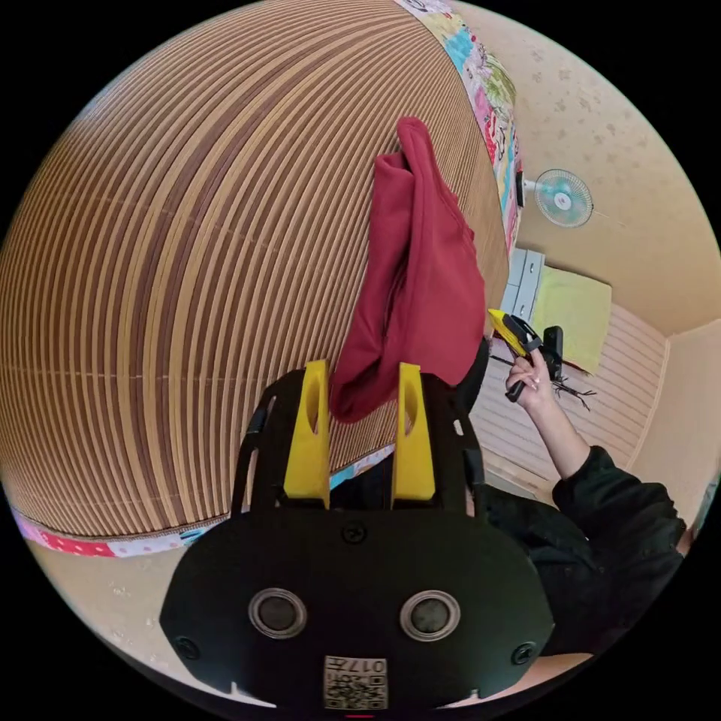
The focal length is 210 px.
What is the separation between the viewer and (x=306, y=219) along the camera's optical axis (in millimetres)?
153

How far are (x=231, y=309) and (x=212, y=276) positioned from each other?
0.097 ft

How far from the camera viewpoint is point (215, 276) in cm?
11.8

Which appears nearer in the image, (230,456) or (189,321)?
(189,321)

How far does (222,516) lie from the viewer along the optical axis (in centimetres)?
17.7

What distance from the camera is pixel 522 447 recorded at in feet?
8.47

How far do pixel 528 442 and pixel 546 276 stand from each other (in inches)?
93.22

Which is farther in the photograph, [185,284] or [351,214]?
[351,214]

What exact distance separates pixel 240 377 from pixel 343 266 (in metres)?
0.15

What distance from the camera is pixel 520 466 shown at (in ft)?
8.52

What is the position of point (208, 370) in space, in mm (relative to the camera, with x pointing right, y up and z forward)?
(-122, -2, 139)

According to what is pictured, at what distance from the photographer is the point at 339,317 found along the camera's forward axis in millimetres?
233

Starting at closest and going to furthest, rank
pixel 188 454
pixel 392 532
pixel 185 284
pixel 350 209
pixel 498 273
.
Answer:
pixel 392 532, pixel 185 284, pixel 188 454, pixel 350 209, pixel 498 273

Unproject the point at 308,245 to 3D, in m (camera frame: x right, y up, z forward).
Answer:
(-0.050, 0.108, 0.166)

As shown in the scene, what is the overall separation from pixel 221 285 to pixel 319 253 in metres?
0.09

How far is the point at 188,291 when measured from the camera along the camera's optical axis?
0.350ft

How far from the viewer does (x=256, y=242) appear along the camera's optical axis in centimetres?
13.1

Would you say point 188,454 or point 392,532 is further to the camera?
point 188,454

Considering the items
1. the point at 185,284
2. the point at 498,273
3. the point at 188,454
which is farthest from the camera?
the point at 498,273

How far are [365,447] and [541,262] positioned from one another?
291.7cm

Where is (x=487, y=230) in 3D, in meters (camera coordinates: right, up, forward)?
(0.459, 0.513, 0.613)

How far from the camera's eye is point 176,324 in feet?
0.35

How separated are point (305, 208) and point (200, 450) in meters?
0.23
